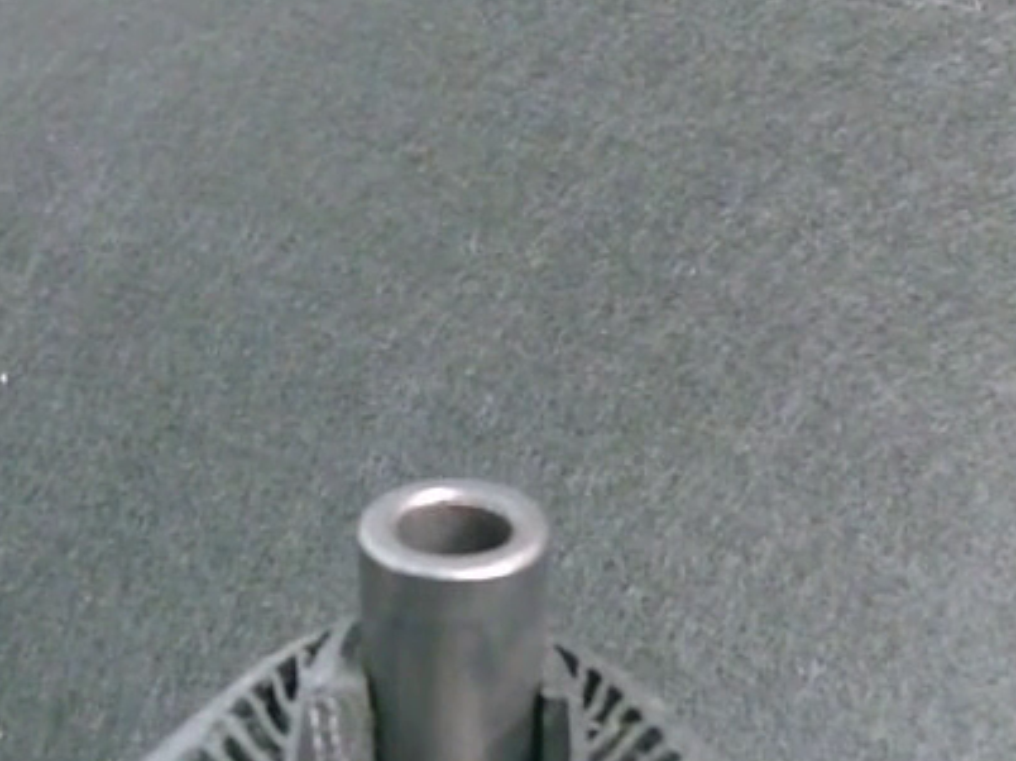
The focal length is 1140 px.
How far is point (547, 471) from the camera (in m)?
0.205
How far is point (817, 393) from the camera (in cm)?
20.5
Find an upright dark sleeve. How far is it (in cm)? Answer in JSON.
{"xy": [453, 623], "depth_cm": 11.2}
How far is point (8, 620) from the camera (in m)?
0.211
